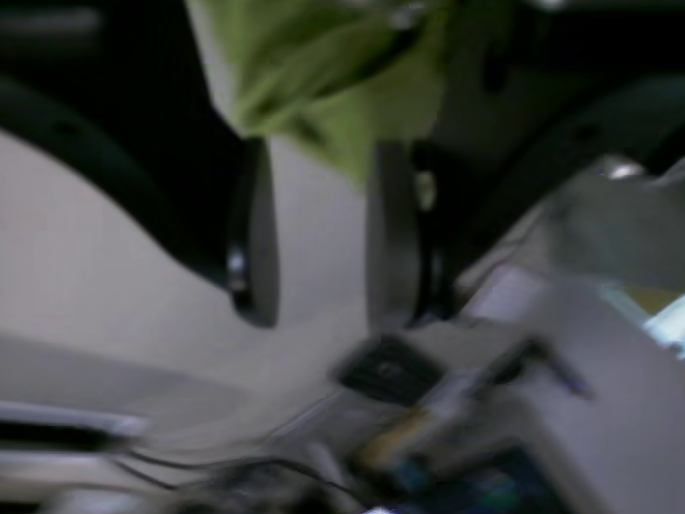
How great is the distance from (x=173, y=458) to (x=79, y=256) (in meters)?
0.415

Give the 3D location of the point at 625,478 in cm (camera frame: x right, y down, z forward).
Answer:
(75.9, 59.6, 129.5)

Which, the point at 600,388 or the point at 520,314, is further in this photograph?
the point at 600,388

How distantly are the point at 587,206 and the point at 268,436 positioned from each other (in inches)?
26.09

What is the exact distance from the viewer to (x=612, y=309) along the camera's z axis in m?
1.406

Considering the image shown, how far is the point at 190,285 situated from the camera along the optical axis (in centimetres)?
44.8

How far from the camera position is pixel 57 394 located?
0.453m

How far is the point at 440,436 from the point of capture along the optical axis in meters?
1.300

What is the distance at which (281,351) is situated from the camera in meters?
0.618

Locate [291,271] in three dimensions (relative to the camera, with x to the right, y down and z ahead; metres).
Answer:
(-0.057, 0.016, 0.516)

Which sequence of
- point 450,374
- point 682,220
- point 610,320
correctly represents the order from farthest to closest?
point 610,320, point 450,374, point 682,220

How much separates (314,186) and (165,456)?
0.454 m

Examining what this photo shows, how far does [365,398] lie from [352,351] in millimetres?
207

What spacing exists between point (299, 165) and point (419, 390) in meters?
0.719

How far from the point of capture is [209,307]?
483mm

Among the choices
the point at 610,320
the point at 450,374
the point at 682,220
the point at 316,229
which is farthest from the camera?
the point at 610,320

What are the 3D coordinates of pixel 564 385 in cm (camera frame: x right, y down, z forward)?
(65.5, 38.1, 141.5)

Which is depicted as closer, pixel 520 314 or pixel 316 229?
pixel 316 229

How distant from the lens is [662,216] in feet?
2.542

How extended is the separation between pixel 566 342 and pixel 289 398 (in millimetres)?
987

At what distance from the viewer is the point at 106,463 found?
22.74 inches

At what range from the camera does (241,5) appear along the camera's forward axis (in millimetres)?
291

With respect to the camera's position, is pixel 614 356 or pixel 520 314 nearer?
pixel 520 314
